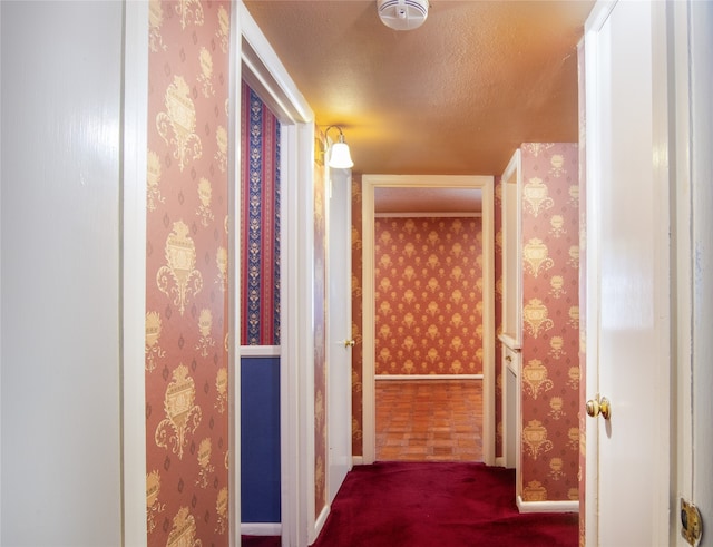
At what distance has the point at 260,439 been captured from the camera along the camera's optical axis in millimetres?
2553

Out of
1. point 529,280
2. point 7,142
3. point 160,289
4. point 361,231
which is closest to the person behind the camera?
point 7,142

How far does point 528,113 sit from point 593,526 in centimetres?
176

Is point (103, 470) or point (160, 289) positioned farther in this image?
point (160, 289)

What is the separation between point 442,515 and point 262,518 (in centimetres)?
100

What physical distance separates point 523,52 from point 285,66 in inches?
34.1

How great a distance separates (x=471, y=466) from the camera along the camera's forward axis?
3.64 m

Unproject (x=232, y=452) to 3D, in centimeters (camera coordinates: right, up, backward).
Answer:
(-33, -48, -134)

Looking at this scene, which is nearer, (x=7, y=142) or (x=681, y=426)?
(x=7, y=142)

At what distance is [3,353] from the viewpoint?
0.59 m

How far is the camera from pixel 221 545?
1288 mm

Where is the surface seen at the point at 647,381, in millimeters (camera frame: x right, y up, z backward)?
(651, -241, -1123)

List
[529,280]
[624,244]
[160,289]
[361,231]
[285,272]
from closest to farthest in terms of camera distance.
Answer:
[160,289], [624,244], [285,272], [529,280], [361,231]

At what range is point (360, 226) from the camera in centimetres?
379

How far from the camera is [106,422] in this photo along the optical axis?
2.50 ft

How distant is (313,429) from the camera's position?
248 centimetres

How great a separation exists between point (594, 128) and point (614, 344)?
0.67m

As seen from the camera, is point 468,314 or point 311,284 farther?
point 468,314

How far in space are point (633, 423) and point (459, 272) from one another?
18.1 feet

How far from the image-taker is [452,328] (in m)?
6.64

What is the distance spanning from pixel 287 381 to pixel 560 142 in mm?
2045

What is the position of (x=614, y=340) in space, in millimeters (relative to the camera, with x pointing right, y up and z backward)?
(710, -184, -1383)

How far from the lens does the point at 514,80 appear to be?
79.5 inches
